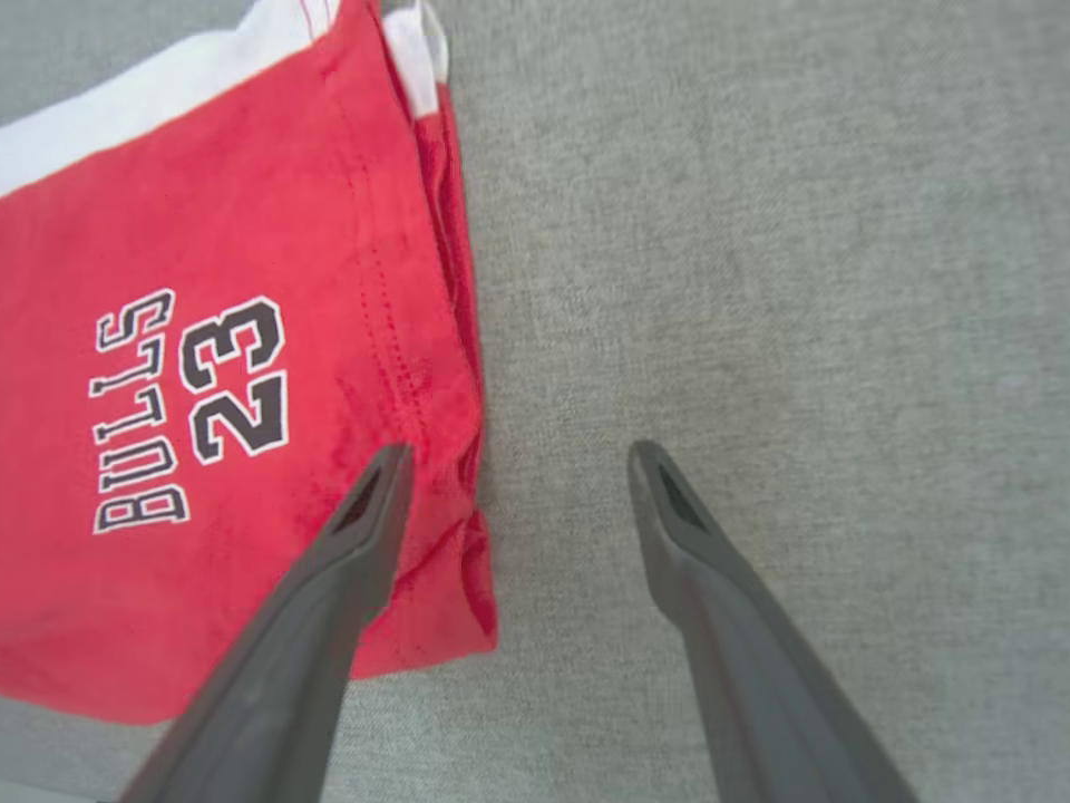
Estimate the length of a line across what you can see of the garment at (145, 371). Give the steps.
Physical span ≈ 16.1 cm
Edges: (128, 72), (165, 718)
Span in the image = √((165 - 128)² + (718 - 72)²) = 647 px
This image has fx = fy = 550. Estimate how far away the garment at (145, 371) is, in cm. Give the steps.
Distance from the camera = focal length × physical span / span in the image = 550 × 16.1 / 647 = 13.7 cm
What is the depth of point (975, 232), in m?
0.091
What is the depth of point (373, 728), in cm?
12.2
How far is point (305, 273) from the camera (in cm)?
11.4
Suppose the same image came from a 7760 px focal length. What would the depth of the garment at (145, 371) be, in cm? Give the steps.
Distance from the camera = focal length × physical span / span in the image = 7760 × 16.1 / 647 = 193.1 cm
